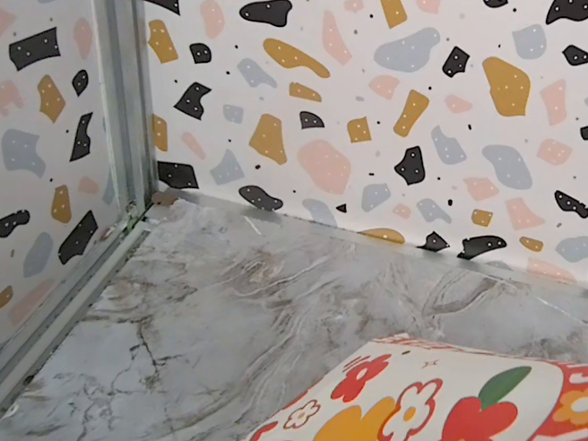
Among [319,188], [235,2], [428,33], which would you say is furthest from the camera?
[319,188]

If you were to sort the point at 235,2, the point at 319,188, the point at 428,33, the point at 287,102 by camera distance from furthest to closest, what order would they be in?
the point at 319,188 → the point at 287,102 → the point at 235,2 → the point at 428,33

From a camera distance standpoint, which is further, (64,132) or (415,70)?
(64,132)

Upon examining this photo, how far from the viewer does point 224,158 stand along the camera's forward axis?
678mm

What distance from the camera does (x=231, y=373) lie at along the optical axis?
1.704 ft

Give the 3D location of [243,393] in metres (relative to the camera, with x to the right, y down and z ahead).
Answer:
(-0.032, 0.124, 0.504)

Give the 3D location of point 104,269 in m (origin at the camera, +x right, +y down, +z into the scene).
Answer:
(-0.166, 0.040, 0.625)

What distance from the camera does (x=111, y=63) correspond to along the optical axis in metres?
0.615

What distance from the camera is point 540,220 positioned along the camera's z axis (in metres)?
0.596

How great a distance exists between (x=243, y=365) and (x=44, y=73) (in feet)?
0.926

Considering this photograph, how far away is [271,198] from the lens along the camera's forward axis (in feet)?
2.264

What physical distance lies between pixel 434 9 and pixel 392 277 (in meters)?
0.246

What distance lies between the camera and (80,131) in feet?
2.040

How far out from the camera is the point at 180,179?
713 millimetres

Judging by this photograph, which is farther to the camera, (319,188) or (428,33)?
(319,188)

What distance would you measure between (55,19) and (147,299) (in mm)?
234

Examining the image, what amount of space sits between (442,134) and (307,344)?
22.5 cm

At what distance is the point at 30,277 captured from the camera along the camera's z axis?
614 mm

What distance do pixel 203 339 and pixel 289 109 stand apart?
22.1 centimetres

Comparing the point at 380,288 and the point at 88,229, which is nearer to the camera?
the point at 380,288

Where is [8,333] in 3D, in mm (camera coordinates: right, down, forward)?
(-236, 88, 605)

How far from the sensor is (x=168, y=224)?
0.653 meters

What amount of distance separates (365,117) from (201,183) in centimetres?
20.8
